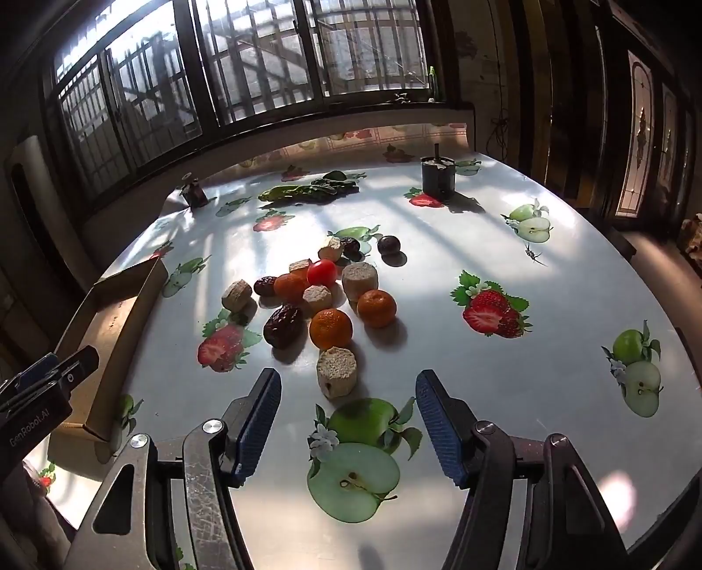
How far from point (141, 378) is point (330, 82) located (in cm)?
144.0

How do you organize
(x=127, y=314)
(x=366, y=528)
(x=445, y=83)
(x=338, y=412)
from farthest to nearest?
(x=445, y=83)
(x=127, y=314)
(x=338, y=412)
(x=366, y=528)

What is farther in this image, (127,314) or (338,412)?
(127,314)

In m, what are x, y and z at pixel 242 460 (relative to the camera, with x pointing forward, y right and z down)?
(0.066, -0.031, 0.047)

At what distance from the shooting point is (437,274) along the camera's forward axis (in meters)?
0.271

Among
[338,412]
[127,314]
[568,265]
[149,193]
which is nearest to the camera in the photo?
[338,412]

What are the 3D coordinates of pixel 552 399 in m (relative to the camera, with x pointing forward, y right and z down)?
(0.152, 0.157, 0.074)

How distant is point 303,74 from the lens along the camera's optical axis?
3.235ft

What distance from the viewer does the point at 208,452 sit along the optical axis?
62mm

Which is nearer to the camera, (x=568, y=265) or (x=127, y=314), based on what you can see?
(x=568, y=265)

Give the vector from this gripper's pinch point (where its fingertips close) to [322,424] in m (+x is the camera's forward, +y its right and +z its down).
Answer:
(0.050, -0.019, 0.051)

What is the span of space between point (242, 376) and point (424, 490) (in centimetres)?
17.3

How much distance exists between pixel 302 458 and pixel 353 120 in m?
1.314

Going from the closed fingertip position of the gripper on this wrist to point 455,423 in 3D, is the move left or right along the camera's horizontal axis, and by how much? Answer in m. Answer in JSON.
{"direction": "right", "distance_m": 0.035}

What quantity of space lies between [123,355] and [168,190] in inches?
55.62

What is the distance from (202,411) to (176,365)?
7.4cm

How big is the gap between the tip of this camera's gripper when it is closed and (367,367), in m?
0.082

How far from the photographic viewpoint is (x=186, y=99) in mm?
976

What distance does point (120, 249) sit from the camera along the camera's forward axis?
1383 mm

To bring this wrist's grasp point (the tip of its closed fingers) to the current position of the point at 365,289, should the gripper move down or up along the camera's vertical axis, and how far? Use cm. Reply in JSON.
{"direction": "up", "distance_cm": 4.9}

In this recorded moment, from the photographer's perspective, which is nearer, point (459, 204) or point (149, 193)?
point (459, 204)

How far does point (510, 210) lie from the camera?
0.344m

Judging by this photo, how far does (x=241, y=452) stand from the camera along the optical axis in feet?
0.223

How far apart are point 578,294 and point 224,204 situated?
693 mm

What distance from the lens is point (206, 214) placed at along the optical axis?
1.802 feet

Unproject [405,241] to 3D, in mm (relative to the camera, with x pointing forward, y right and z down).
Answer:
(325, 73, -77)

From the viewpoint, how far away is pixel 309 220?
1.335 feet
